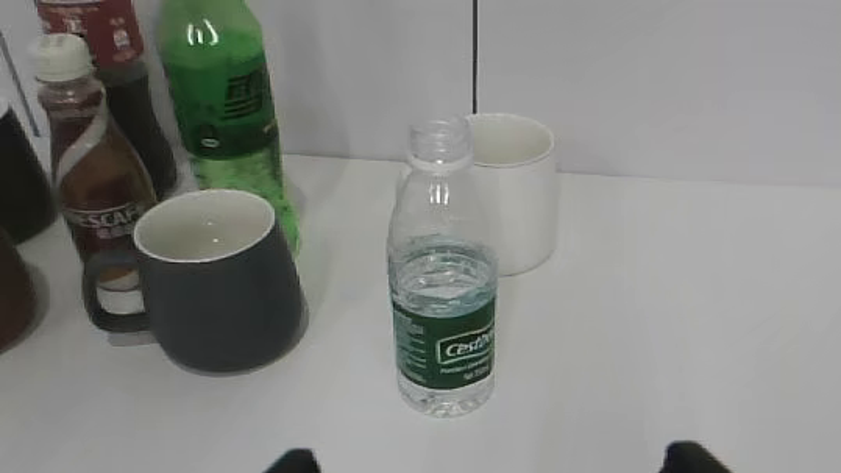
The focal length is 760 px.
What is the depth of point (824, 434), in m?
0.429
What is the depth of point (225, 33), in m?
0.436
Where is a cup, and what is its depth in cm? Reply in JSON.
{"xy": [212, 261], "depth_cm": 40.5}
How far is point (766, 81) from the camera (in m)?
0.586
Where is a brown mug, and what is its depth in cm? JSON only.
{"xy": [16, 281], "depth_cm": 47.0}
